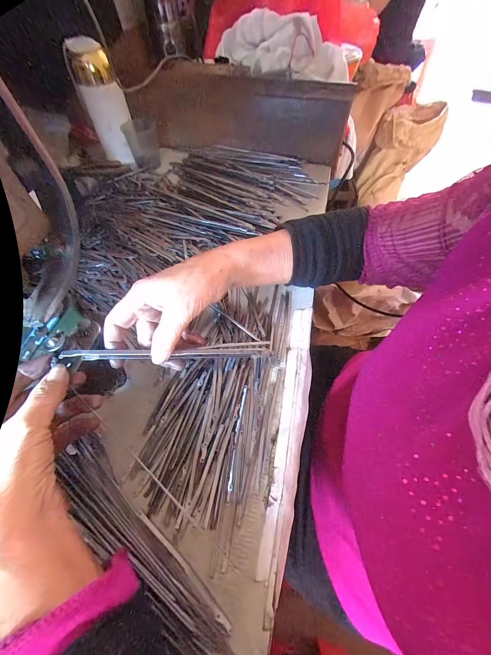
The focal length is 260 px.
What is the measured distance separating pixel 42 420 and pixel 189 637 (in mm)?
169

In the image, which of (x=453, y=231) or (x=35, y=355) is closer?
(x=453, y=231)

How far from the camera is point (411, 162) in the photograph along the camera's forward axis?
1.53 meters

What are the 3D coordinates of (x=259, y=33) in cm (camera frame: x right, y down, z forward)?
(2.8, -60.0, 53.1)

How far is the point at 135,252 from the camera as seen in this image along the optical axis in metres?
0.35

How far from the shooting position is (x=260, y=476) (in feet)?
0.72

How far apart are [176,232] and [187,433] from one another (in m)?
0.27

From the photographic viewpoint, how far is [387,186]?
62.24 inches

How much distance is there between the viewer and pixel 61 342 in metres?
0.23

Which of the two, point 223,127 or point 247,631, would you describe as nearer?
point 247,631

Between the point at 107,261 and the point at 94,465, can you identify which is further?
the point at 107,261

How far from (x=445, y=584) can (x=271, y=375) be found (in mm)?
178

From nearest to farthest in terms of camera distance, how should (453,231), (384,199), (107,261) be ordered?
1. (453,231)
2. (107,261)
3. (384,199)

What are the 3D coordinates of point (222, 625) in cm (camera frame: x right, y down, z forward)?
(-1.5, 19.8, 17.3)

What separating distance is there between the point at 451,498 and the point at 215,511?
0.16 metres

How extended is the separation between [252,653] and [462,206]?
351 millimetres

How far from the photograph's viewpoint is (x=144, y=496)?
21.3 centimetres

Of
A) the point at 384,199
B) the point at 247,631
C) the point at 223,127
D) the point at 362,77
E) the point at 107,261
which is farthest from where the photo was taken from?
the point at 384,199

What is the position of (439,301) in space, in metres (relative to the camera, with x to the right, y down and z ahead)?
(0.152, -0.021, 0.204)

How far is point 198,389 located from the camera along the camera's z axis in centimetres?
25.4

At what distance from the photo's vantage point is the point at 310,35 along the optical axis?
0.55 meters

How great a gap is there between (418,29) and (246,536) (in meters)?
2.36

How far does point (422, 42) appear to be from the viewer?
1518 mm
